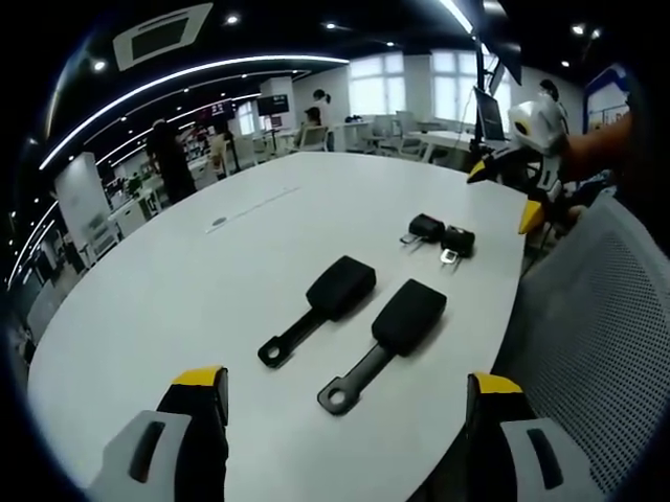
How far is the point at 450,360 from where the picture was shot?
7.44 inches

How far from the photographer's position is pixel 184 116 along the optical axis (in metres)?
3.21

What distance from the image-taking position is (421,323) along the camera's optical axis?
0.637 ft

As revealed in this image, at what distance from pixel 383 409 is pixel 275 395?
99 mm

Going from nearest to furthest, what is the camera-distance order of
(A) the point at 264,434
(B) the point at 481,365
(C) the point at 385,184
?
1. (A) the point at 264,434
2. (B) the point at 481,365
3. (C) the point at 385,184

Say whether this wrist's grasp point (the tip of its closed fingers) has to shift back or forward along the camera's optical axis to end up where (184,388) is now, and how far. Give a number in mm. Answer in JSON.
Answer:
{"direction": "back", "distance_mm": 48}

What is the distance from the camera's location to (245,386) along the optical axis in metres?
0.18

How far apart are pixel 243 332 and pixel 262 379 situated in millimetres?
67

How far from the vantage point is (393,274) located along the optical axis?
0.29 m

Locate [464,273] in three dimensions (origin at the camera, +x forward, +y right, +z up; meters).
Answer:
(0.278, 0.165, -0.009)

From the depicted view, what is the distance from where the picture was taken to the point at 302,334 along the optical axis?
0.23 m

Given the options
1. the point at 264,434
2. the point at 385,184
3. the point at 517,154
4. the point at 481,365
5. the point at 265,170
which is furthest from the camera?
the point at 265,170

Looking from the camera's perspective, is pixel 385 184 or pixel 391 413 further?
pixel 385 184

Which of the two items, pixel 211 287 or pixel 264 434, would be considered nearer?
pixel 264 434

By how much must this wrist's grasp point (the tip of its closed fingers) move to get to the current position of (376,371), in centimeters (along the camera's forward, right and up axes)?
(7.4, 2.5, -3.9)

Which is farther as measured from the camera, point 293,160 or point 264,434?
point 293,160

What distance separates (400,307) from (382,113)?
188.93 inches

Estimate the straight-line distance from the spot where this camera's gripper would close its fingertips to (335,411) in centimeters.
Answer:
7.9

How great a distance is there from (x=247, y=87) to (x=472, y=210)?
6190mm

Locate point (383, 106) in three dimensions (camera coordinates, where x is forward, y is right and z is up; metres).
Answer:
(3.642, 0.786, 3.268)

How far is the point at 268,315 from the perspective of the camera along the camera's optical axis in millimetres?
252

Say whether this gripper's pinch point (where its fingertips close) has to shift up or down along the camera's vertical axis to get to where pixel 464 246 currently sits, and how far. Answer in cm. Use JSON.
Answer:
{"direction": "up", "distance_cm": 8.9}

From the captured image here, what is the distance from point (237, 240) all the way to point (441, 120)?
14.137 ft

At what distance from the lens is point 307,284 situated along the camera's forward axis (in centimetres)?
28.6

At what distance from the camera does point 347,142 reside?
363.8 cm

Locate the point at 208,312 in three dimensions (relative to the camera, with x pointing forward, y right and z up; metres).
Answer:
(0.258, -0.184, -0.062)

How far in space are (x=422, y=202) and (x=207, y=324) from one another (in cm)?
45.8
